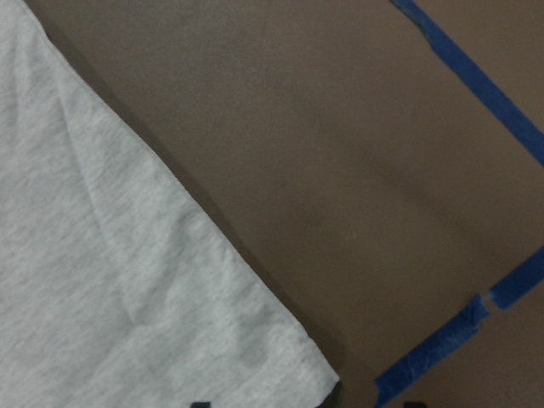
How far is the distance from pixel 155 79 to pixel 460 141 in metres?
0.150

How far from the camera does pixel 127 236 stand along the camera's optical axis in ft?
0.611

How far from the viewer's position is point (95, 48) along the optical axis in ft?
0.676

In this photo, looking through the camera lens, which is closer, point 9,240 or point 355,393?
point 355,393

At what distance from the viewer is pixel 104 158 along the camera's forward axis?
19.4cm

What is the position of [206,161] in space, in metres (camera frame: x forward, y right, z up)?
(0.189, -0.032, 0.020)

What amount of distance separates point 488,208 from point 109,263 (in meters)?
0.174

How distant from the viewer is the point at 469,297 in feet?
0.547

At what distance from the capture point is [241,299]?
0.576 feet

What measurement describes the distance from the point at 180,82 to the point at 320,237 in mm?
104

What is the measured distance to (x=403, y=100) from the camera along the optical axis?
184mm

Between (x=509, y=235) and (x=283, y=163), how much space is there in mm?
104

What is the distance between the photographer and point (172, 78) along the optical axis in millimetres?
198

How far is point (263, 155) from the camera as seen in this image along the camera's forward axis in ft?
0.612

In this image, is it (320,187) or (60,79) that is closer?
(320,187)

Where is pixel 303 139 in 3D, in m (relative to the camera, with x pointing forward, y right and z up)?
(0.186, 0.015, 0.030)

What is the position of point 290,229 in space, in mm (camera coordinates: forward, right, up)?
(180, 8, -12)

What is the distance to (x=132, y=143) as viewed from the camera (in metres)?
0.194

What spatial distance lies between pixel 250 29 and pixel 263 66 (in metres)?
0.022

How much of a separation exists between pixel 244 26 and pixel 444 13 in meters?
0.097
